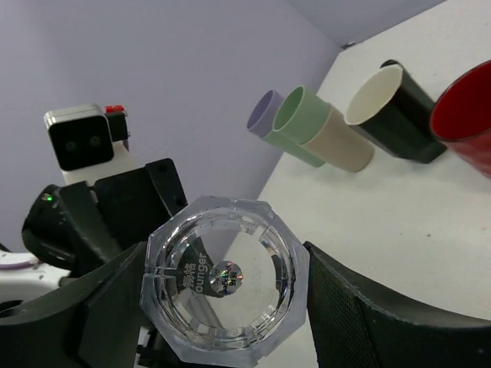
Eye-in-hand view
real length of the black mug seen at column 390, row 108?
Probably 12.4 cm.
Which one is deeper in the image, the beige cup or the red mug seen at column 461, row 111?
Farther: the beige cup
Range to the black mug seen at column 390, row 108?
About 35.9 cm from the camera.
